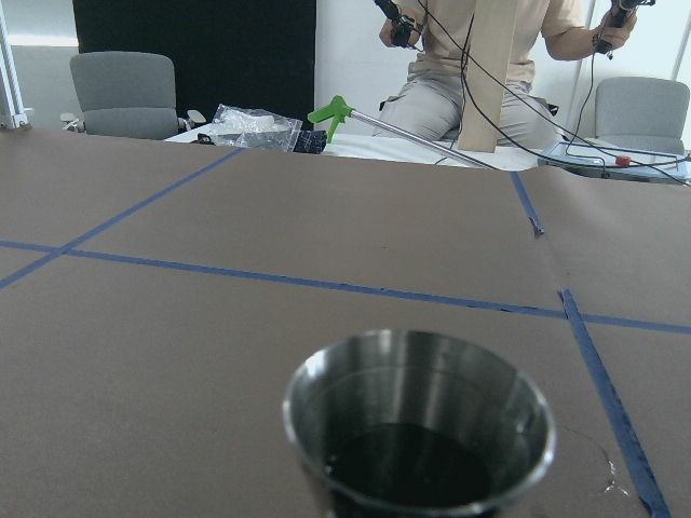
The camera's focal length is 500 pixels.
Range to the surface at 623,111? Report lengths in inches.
I'd say 87.9 in.

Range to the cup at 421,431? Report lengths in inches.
I'd say 7.7 in.

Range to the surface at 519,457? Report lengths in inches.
I'd say 6.9 in.

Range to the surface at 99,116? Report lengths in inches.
I'd say 90.1 in.

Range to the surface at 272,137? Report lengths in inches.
I'd say 40.4 in.

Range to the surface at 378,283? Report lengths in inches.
I'd say 15.2 in.

